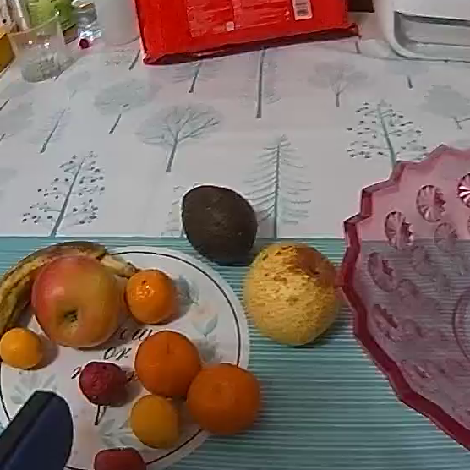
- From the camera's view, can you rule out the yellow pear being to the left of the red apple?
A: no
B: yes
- B: yes
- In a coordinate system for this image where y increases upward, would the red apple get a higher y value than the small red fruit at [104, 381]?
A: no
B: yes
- B: yes
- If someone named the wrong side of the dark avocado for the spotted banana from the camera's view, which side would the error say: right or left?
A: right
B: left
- A: right
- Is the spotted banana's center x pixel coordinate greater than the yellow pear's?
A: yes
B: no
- B: no
